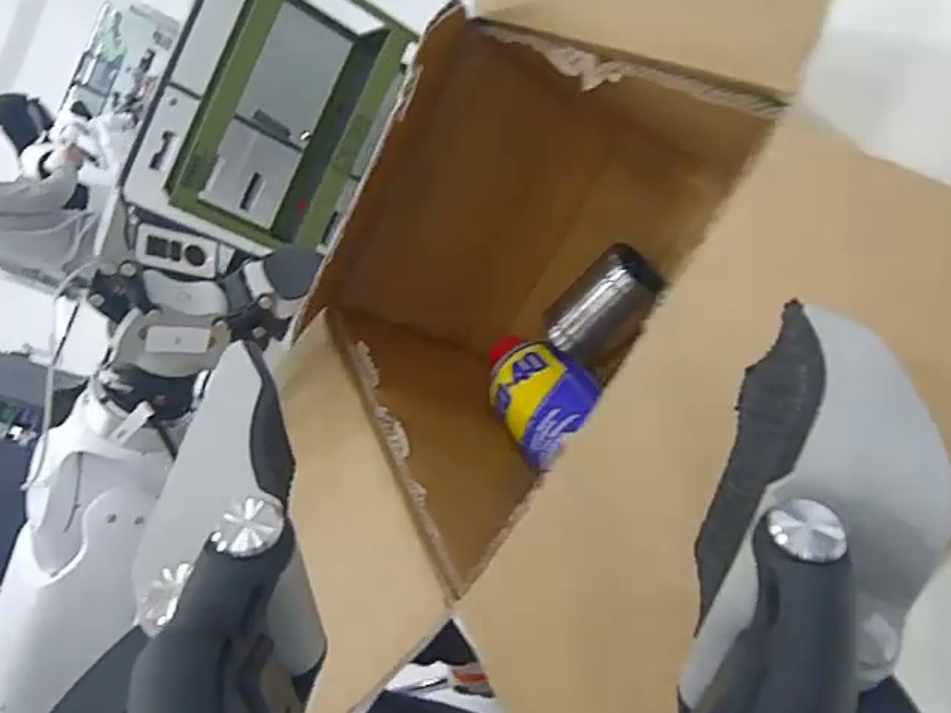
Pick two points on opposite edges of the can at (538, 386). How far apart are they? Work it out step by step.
True size ≈ 5.7 cm
Opposite edges: (507, 428), (562, 356)
Size in pixels = √((562 − 507)² + (428 − 356)²) = 91 px
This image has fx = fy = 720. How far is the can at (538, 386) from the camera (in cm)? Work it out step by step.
Depth = focal length × true size / size in pixels = 720 × 5.7 / 91 = 45.1 cm
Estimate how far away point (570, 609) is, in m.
0.25
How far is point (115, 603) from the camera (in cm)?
51.0
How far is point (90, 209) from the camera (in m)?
2.79
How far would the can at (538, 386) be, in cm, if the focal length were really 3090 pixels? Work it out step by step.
Depth = focal length × true size / size in pixels = 3090 × 5.7 / 91 = 193.5 cm
